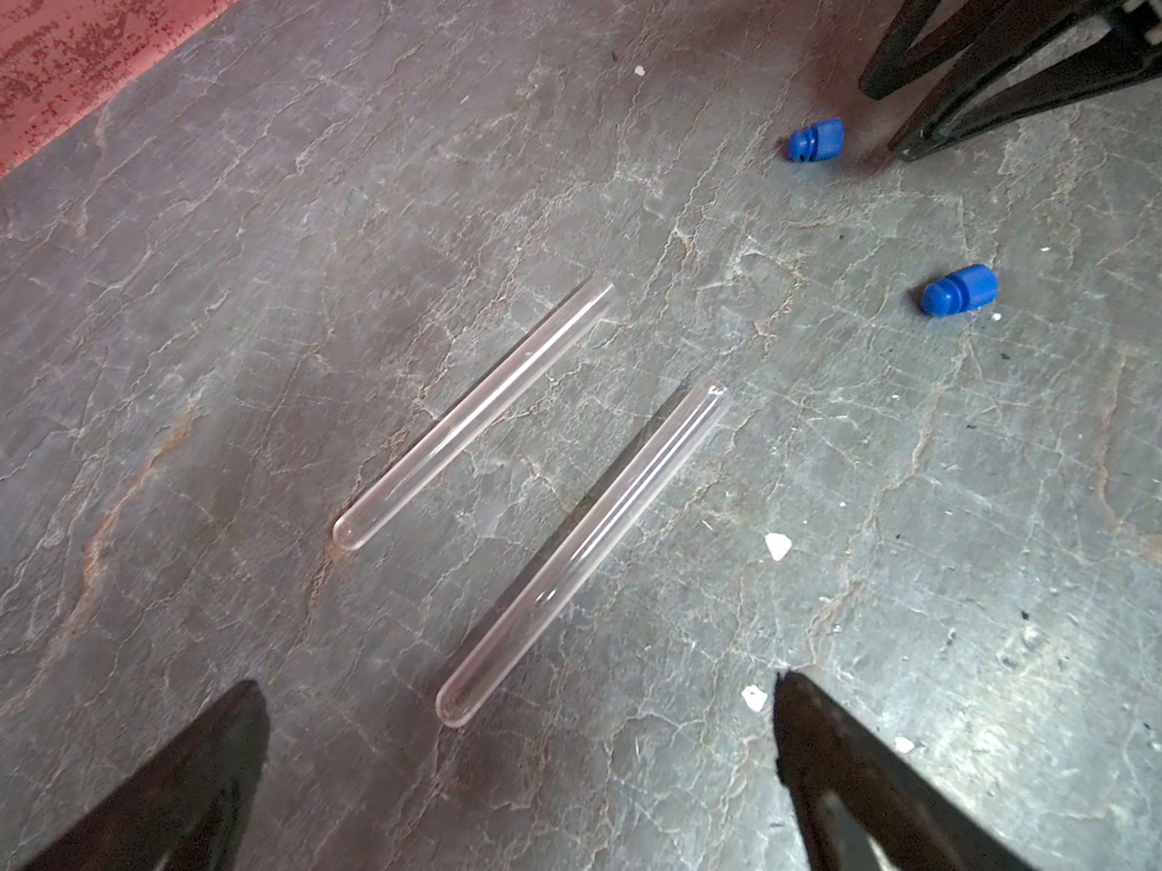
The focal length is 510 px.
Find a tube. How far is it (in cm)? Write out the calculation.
Position in the image: (674, 443)
Edges: (441, 719), (722, 385)
Size in pixels = sqrt((722 - 441)^2 + (719 - 385)^2) = 436 px
Actual size: about 15.9 cm
Distance = focal length * actual size / size in pixels = 510 * 15.9 / 436 = 18.6 cm
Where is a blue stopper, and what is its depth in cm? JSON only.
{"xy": [962, 291], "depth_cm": 19.6}
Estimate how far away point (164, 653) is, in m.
0.203
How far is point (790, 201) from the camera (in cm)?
23.6
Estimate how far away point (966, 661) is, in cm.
16.3
